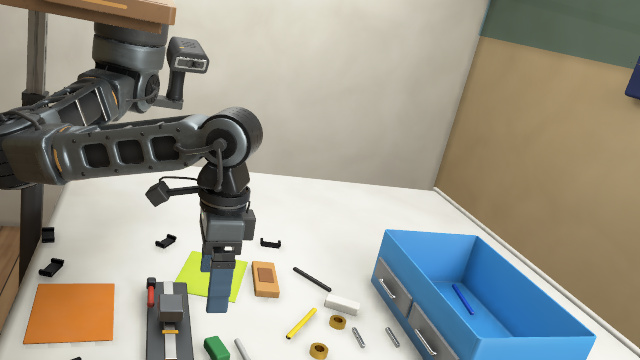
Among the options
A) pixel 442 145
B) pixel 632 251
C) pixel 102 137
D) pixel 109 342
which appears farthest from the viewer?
pixel 442 145

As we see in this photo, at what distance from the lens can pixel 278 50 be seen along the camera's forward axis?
2.595 m

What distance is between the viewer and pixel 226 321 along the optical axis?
1022mm

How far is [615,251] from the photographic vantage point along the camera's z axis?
1956 mm

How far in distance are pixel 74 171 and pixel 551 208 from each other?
2.102 metres

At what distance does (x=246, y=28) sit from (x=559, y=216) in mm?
1703

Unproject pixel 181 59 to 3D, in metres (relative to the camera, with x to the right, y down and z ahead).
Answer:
(-0.344, -0.299, 1.263)

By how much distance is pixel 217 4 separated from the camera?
7.974 ft

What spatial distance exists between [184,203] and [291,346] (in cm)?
66.3

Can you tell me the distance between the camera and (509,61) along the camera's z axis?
2.633 metres

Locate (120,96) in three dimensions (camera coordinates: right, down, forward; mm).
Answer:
(-403, -169, 1027)

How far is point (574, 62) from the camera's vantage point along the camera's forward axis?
2232 millimetres

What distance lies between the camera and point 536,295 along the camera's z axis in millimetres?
1132

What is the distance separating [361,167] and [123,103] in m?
2.053

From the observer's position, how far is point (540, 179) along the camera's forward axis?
235.3 centimetres

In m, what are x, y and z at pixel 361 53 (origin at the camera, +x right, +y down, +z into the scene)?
(0.223, -0.679, 2.727)

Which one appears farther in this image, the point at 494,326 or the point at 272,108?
the point at 272,108

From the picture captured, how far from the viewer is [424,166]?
3.113 meters

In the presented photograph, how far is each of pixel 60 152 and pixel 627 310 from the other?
1987 mm

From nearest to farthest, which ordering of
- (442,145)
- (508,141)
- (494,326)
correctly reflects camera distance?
(494,326), (508,141), (442,145)

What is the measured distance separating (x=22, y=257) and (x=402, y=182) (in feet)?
7.063

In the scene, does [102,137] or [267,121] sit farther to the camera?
[267,121]

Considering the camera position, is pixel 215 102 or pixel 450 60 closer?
pixel 215 102
